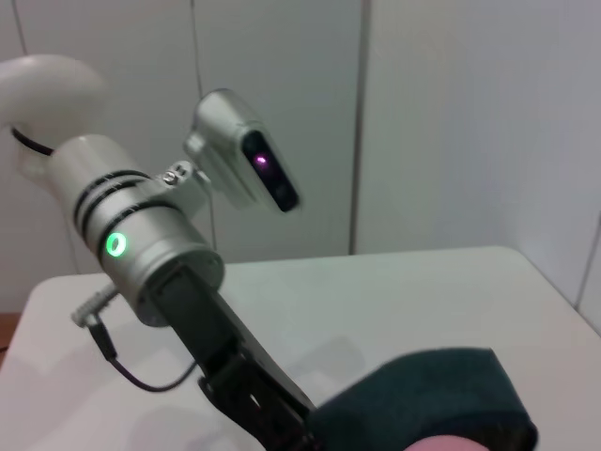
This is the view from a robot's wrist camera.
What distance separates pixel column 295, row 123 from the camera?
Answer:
55.6 in
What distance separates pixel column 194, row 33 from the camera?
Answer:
51.5 in
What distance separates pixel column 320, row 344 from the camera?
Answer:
23.0 in
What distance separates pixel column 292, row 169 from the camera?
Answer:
58.0 in
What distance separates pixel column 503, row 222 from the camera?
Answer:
29.6 in
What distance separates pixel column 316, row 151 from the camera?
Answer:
57.1 in
